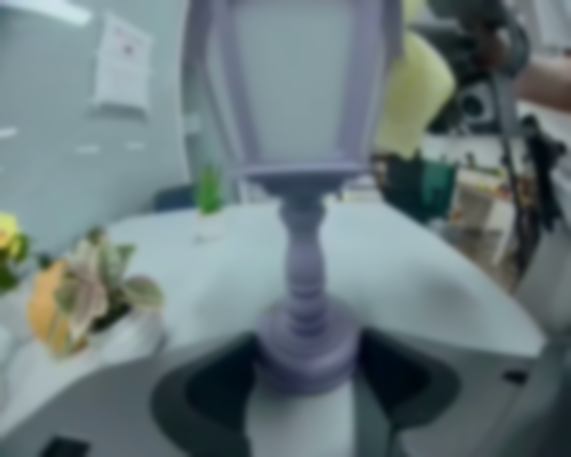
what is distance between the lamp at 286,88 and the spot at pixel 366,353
4.6 inches
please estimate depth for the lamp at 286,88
1.6 inches
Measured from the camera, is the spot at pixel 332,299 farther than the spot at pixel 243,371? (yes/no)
yes
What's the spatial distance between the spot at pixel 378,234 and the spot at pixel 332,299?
8.6 inches
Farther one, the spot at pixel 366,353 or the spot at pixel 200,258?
the spot at pixel 200,258
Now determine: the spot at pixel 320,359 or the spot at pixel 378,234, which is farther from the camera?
the spot at pixel 378,234
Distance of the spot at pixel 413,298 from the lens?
5.0 inches
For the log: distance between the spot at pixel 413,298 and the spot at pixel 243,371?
6.1 inches
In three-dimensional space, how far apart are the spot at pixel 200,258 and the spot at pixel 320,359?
8.8 inches
